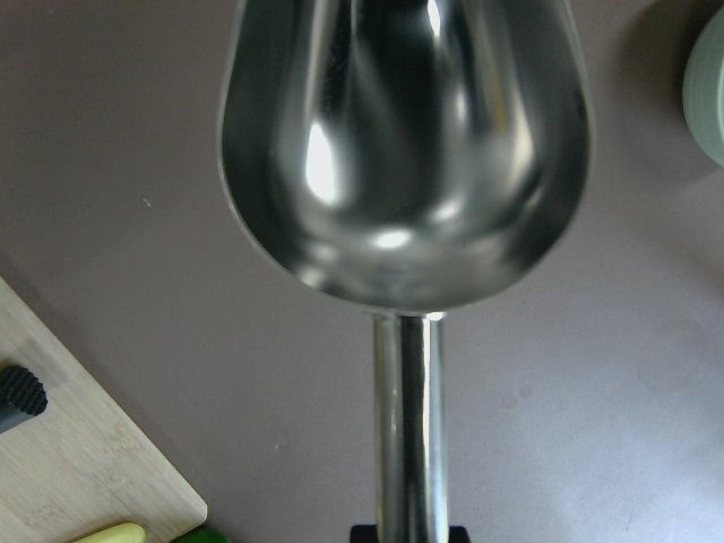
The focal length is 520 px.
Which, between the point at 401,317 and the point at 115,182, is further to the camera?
the point at 115,182

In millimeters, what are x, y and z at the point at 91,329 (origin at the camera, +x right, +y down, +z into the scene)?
(-166, 37, 319)

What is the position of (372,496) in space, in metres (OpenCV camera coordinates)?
(0.007, 0.176, 0.408)

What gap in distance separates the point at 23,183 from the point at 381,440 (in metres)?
0.277

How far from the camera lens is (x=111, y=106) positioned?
28.6 centimetres

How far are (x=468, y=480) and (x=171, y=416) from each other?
24.0 centimetres

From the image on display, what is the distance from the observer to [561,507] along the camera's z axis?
46.4 centimetres

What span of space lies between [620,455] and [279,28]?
1.535 feet

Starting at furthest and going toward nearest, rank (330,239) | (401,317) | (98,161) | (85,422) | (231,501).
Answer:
(231,501) → (85,422) → (98,161) → (330,239) → (401,317)

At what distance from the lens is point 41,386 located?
0.301 meters

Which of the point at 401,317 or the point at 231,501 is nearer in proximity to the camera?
the point at 401,317

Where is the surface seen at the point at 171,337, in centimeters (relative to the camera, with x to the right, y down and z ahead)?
(-12.2, 4.3, 33.2)

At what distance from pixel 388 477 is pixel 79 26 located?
11.18 inches

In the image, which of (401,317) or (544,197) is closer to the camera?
(401,317)

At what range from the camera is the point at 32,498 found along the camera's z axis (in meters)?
0.323

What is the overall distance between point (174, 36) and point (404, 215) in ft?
0.721

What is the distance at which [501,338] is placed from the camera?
394 mm

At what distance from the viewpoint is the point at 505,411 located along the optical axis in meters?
0.416

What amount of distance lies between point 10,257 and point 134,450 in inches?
5.44

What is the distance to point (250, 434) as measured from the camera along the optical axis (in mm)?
366

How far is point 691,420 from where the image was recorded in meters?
0.472

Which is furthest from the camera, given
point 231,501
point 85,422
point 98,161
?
point 231,501

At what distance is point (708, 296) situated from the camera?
432 mm
